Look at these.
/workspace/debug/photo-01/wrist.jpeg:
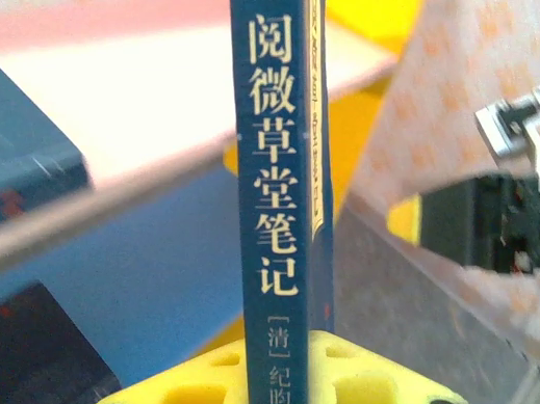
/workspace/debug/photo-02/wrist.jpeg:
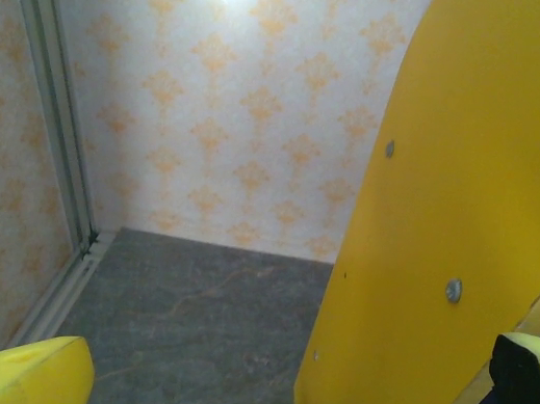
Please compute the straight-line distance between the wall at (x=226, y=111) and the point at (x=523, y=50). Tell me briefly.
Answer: 48 cm or so.
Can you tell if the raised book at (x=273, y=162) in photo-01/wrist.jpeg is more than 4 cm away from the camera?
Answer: yes
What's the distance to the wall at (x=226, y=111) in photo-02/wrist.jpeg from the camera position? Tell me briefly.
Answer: Approximately 60 cm.
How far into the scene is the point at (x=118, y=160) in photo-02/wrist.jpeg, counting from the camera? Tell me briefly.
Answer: 67 cm or so.
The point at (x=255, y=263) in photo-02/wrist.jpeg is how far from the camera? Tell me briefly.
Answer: Roughly 73 cm.
